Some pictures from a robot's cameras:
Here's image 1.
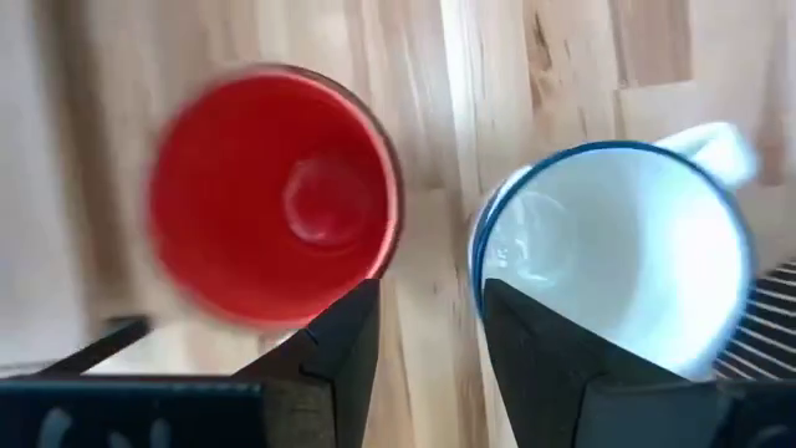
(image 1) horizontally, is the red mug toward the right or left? left
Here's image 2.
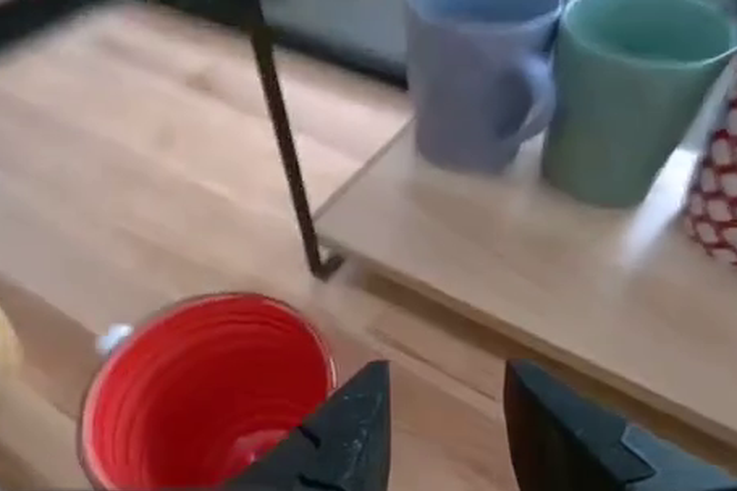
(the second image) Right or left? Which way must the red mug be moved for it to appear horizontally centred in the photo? right
